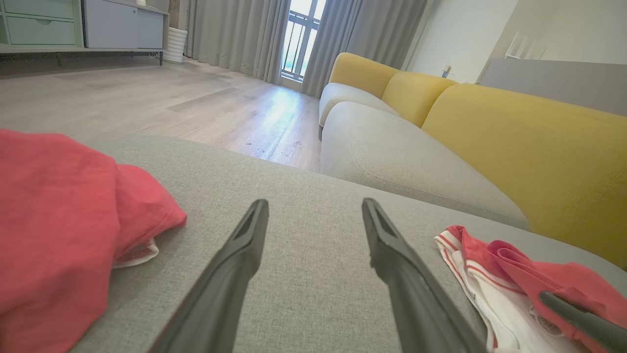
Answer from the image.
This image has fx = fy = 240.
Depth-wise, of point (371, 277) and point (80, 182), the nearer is point (80, 182).
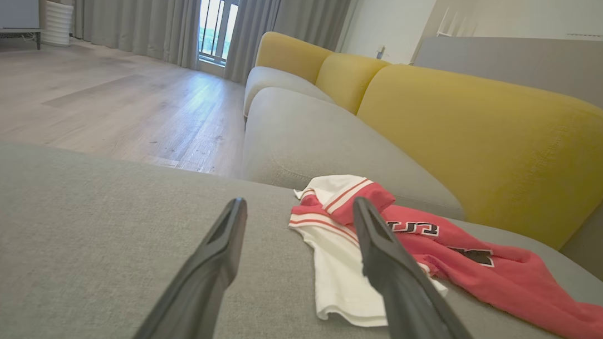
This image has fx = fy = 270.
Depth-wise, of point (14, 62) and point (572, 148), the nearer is point (572, 148).
